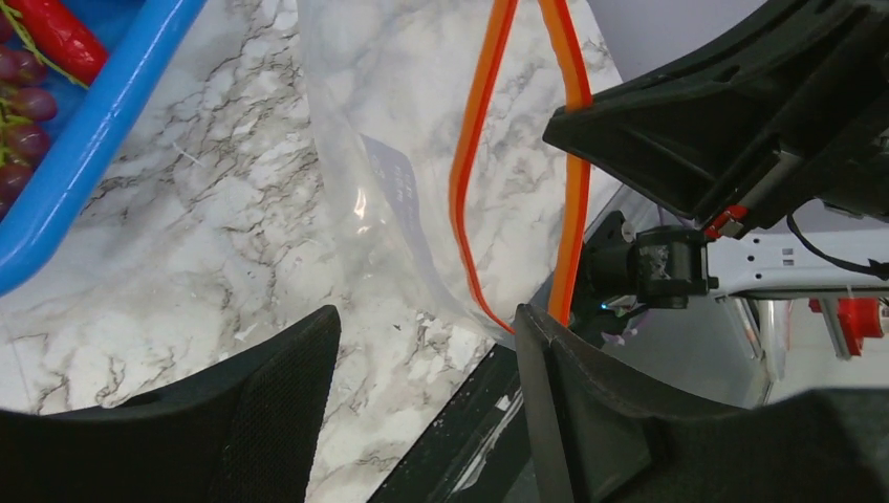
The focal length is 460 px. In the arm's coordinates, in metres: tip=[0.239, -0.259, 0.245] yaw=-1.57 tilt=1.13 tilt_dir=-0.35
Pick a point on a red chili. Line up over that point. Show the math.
Red chili: pixel (66, 41)
Going straight down, the gripper lands at: (247, 317)
Offset right in the image ≈ -0.116 m
Offset up in the image ≈ 0.155 m
Image right, in the arm's axes = (cos(yaw), sin(yaw)) = (cos(-1.57), sin(-1.57)) = (0.001, -1.000)
Image up, in the arm's axes = (-sin(yaw), cos(yaw)) = (1.000, 0.001)
Move = offset right × image right + offset up × image up = -0.116 × (0.001, -1.000) + 0.155 × (1.000, 0.001) = (0.155, 0.116) m
Target = tip + move = (0.239, -0.259) + (0.155, 0.116) = (0.394, -0.143) m
Distance to move = √(0.155² + 0.116²) = 0.194 m
Already lined up (within 0.02 m)? 0.194 ≥ 0.02, so no
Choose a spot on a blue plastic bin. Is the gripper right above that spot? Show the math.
Blue plastic bin: pixel (139, 26)
Going straight down, the gripper lands at: (247, 317)
Offset right in the image ≈ -0.084 m
Offset up in the image ≈ 0.125 m
Image right, in the arm's axes = (cos(yaw), sin(yaw)) = (cos(-1.57), sin(-1.57)) = (0.001, -1.000)
Image up, in the arm's axes = (-sin(yaw), cos(yaw)) = (1.000, 0.001)
Move = offset right × image right + offset up × image up = -0.084 × (0.001, -1.000) + 0.125 × (1.000, 0.001) = (0.125, 0.084) m
Target = tip + move = (0.239, -0.259) + (0.125, 0.084) = (0.364, -0.175) m
Distance to move = √(0.125² + 0.084²) = 0.151 m
Lined up (within 0.02 m)? 0.151 ≥ 0.02, so no
